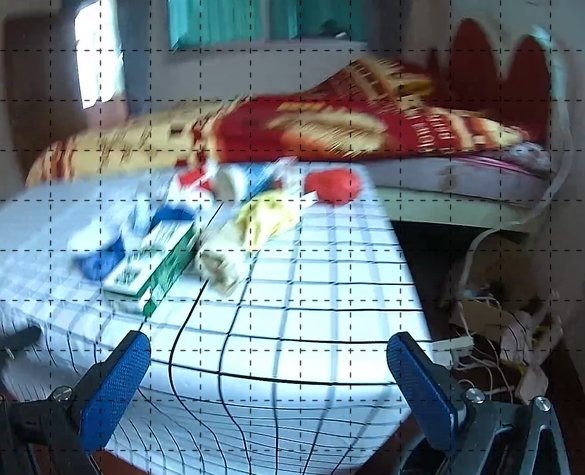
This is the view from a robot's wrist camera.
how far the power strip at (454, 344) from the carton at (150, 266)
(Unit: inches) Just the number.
29.0
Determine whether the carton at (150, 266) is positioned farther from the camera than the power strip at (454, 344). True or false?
false
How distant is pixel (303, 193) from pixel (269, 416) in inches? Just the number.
12.9
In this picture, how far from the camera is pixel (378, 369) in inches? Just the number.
7.9
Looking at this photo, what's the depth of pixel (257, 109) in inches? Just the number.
33.2
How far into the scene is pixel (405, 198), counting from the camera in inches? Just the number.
29.0
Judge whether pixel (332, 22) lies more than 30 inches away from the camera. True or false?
true
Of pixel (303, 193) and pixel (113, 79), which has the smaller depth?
pixel (303, 193)
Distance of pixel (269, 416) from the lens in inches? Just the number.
9.0
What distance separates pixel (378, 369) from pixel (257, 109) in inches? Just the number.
33.2
